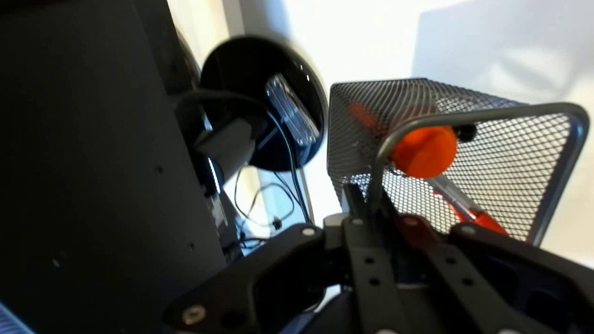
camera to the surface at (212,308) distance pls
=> approximately 3.4 inches
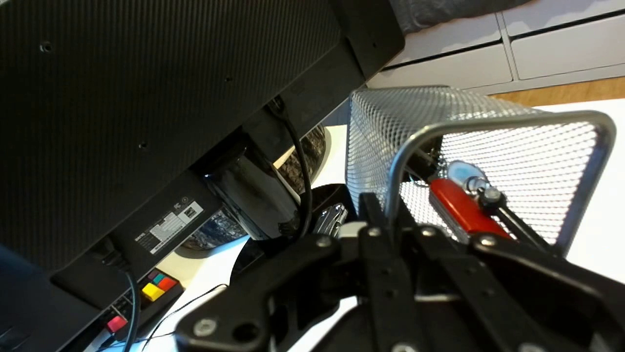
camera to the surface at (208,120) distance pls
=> approximately 13.6 inches
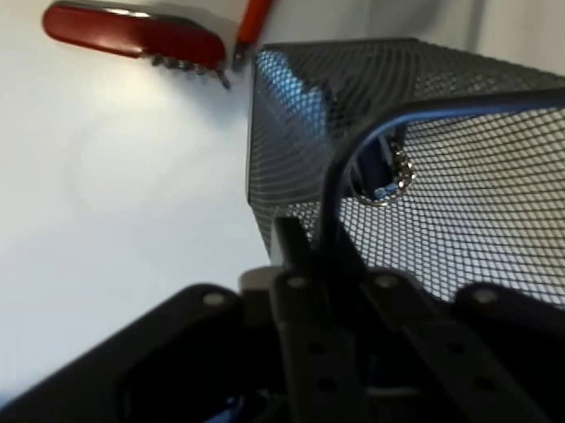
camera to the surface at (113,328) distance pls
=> approximately 14.1 inches
